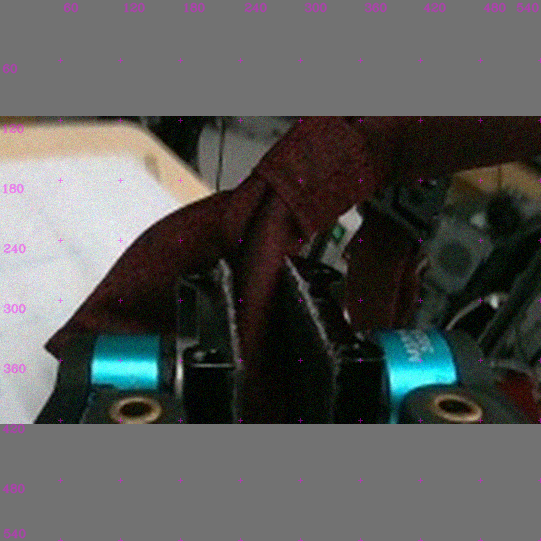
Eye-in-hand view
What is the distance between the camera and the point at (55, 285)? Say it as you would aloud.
Thirty-eight centimetres.
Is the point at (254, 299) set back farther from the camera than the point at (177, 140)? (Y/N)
N.
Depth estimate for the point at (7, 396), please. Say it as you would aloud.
Thirty centimetres.
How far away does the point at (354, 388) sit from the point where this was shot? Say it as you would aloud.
Eight centimetres.
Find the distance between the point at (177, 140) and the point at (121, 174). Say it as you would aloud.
Ninety-one centimetres.
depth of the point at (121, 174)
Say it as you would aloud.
Fifty-two centimetres.
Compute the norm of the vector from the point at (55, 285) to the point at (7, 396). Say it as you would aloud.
Ten centimetres.
